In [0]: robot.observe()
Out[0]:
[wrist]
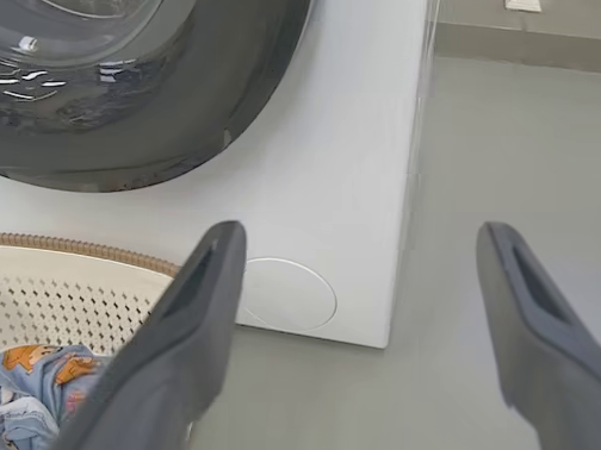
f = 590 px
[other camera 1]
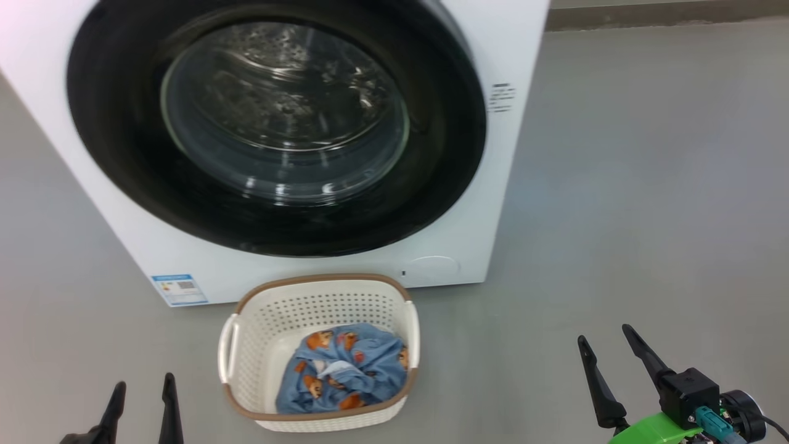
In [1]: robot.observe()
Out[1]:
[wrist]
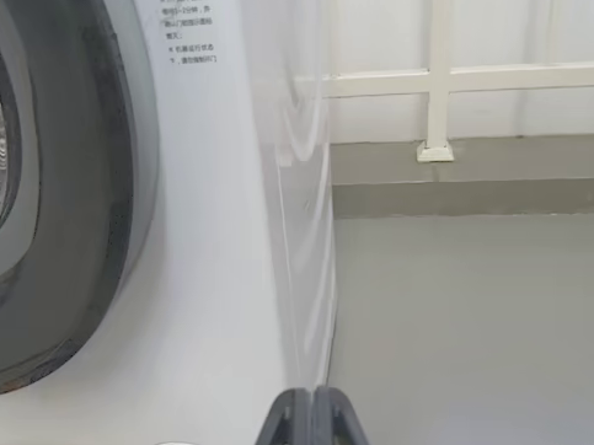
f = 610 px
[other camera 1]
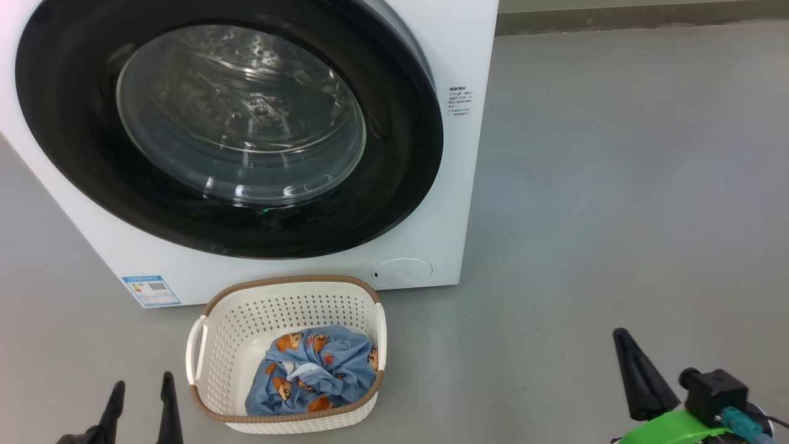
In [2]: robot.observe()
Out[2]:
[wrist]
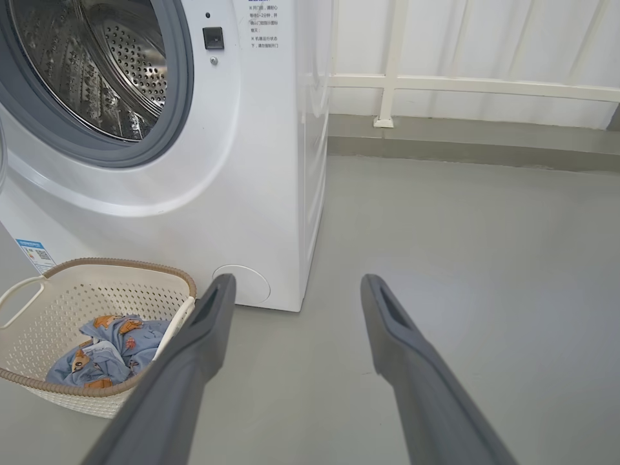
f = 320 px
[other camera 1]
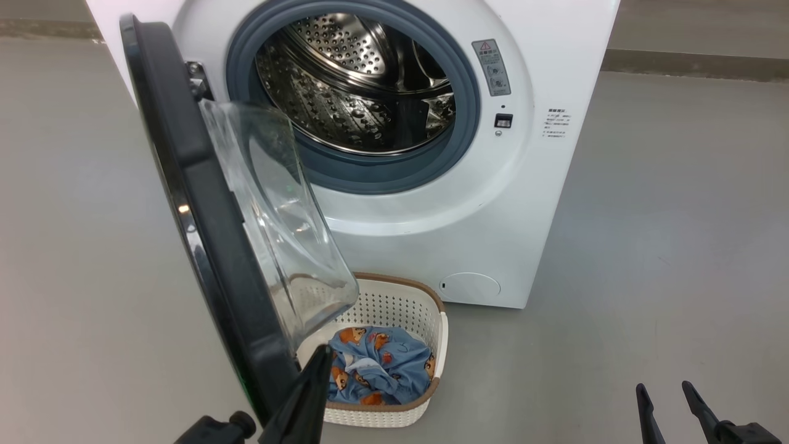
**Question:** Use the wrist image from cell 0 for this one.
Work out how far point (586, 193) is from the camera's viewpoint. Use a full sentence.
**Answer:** Relative to the camera, point (586, 193) sits at a depth of 0.775 m.

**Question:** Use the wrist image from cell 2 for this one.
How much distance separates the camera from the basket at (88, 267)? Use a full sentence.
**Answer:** The camera sees the basket at (88, 267) at a depth of 0.515 m.

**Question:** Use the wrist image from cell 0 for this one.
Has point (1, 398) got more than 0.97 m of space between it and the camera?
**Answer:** No.

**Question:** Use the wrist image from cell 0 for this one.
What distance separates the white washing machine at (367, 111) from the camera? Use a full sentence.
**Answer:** The picture puts the white washing machine at (367, 111) at a depth of 0.401 m.

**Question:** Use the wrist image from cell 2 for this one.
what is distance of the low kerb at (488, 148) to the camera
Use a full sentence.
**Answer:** The camera's distance to the low kerb at (488, 148) comes out to 1.049 m.

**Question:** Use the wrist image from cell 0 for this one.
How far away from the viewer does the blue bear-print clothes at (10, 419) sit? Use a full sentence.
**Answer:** The blue bear-print clothes at (10, 419) are at a depth of 0.465 m.

